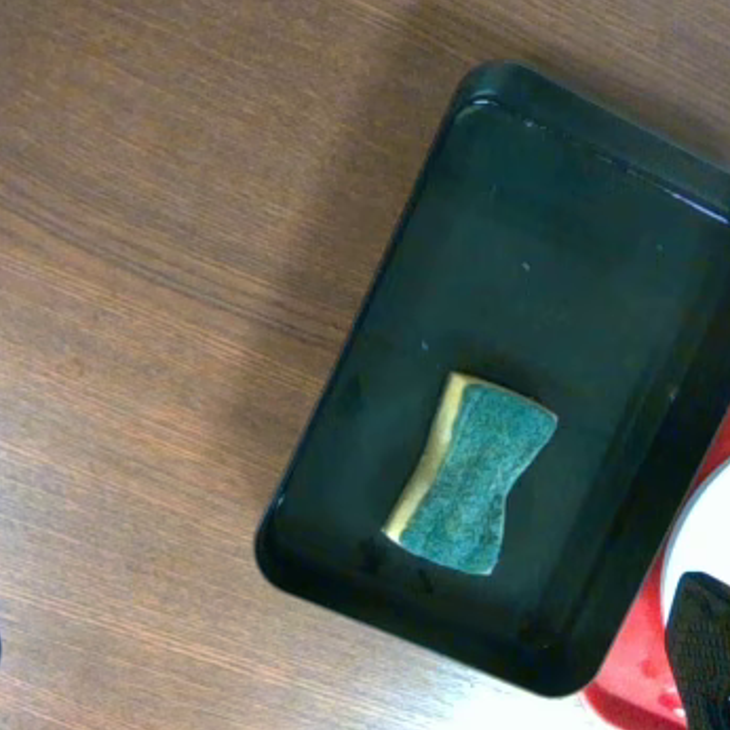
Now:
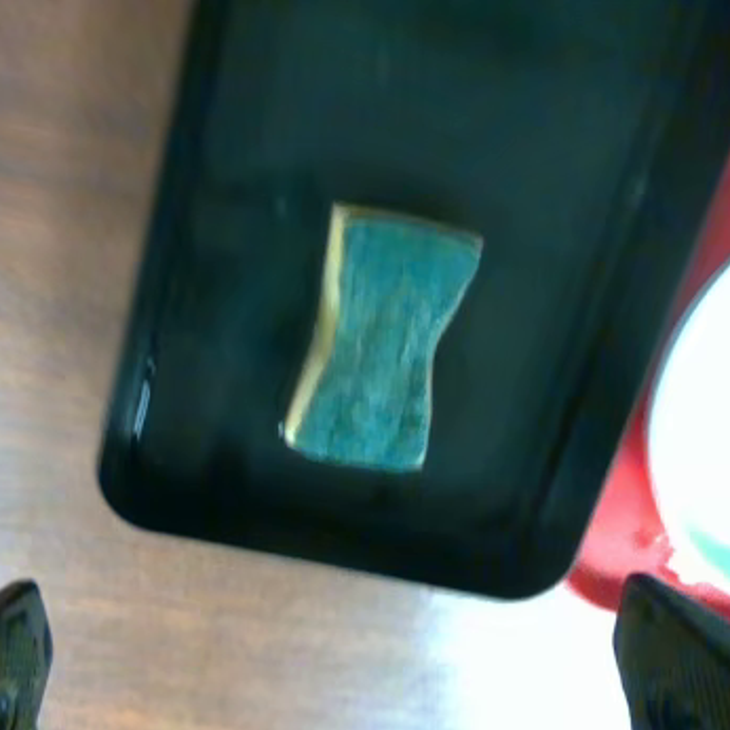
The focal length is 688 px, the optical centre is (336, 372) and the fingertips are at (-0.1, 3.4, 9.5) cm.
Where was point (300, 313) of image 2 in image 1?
[415, 445]
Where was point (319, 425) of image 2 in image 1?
[420, 531]
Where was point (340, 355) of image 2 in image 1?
[443, 481]
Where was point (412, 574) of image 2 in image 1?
[470, 661]
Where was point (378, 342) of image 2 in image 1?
[474, 477]
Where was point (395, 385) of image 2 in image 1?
[480, 510]
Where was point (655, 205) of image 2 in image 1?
[682, 410]
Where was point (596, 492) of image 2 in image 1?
[619, 622]
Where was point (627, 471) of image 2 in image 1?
[642, 611]
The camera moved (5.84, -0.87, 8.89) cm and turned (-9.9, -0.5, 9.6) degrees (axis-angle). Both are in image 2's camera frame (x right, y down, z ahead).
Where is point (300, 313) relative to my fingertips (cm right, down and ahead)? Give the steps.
Match in image 1: (415, 445)
Lens distortion: small
Without the rotation = (415, 445) rotated by (9.9, 0.5, -9.6) degrees = (422, 312)
Shift in x = 422 − 300 = 122 px
Pixels from centre = 422 − 336 = 86 px
Depth = (focal length × move right − pixels from centre × move ahead) / shift = (688 × 5.84 − 86 × 8.89) / 122 = (4017.92 − 764.54) / 122 = 3253.38 / 122 = 26.7 cm
Right of the camera = (x − centre x) × depth / focal length = (300 − 336) × 26.7 / 688 = -1.4 cm
Down from the camera = (y − centre y) × depth / focal length = (313 − 372) × 26.7 / 688 = -2.3 cm
From the fingertips = (right, down, depth) − fingertips = (-1.4, -2.3, 26.7) − (-0.1, 3.4, 9.5) = (-1.3, -5.7, 17.2) cm
Between the fingers? no
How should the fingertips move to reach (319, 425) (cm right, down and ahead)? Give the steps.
Match in image 1: (420, 531)
Lens distortion: small
Without the rotation = (420, 531) rotated by (9.9, 0.5, -9.6) degrees = (439, 394)
Shift in x = 439 − 319 = 120 px
Pixels from centre = 439 − 336 = 103 px
Depth = (focal length × move right − pixels from centre × move ahead) / shift = (688 × 5.84 − 103 × 8.89) / 120 = (4017.92 − 915.67) / 120 = 3102.25 / 120 = 25.9 cm
Right of the camera = (x − centre x) × depth / focal length = (319 − 336) × 25.9 / 688 = -0.6 cm
Down from the camera = (y − centre y) × depth / focal length = (425 − 372) × 25.9 / 688 = 2.0 cm
From the fingertips = (right, down, depth) − fingertips = (-0.6, 2.0, 25.9) − (-0.1, 3.4, 9.5) = (-0.5, -1.4, 16.4) cm
Between the fingers? no
